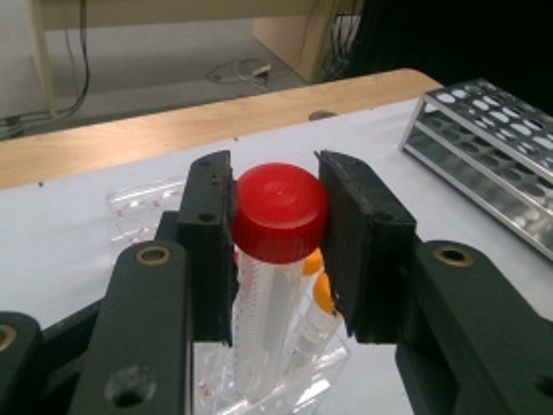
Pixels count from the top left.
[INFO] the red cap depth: 3.8 in
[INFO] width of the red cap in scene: 0.8 in
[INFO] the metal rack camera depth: 14.4 in
